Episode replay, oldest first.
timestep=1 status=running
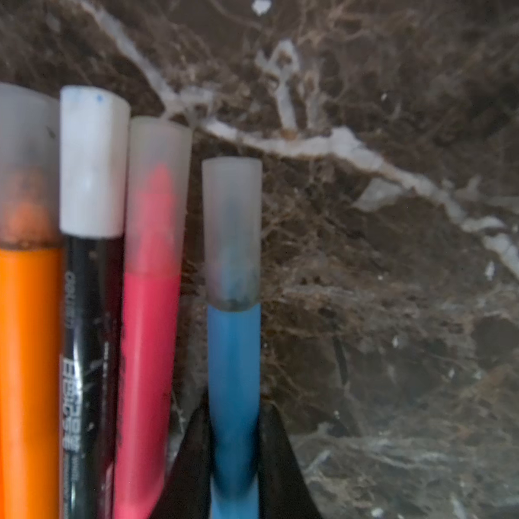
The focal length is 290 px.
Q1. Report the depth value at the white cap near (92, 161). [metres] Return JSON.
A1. {"answer_m": 0.068}

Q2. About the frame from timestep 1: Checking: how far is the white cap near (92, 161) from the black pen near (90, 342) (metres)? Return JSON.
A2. {"answer_m": 0.043}

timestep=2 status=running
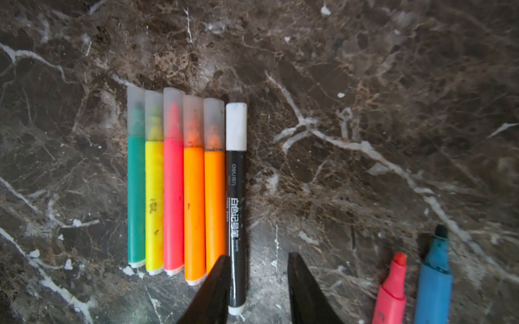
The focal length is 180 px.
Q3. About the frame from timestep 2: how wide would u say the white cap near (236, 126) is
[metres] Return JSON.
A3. {"answer_m": 0.015}

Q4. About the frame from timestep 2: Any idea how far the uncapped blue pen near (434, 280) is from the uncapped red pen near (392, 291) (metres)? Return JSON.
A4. {"answer_m": 0.025}

